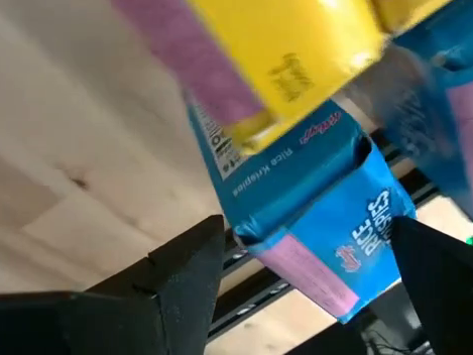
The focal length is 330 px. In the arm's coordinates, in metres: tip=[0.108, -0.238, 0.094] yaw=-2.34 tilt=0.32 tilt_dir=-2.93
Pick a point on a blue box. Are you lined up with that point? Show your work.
Blue box: at (310, 210)
Spot straight below the gripper: (318, 230)
Error right in the picture ≈ -0.007 m
Error up in the picture ≈ 0.017 m
Picture right, in the arm's axes = (cos(yaw), sin(yaw)) = (cos(-2.34), sin(-2.34)) = (-0.696, -0.718)
Picture up, in the arm's axes = (-sin(yaw), cos(yaw)) = (0.718, -0.696)
Move = error right * picture right + error up * picture up = -0.007 * (-0.696, -0.718) + 0.017 * (0.718, -0.696) = (0.017, -0.007) m
New position = tip + move = (0.108, -0.238) + (0.017, -0.007) = (0.125, -0.245) m
Distance to move = sqrt(0.017^2 + (-0.007)^2) = 0.018 m
Lined up (within 0.02 m)? 0.018 < 0.02, so yes
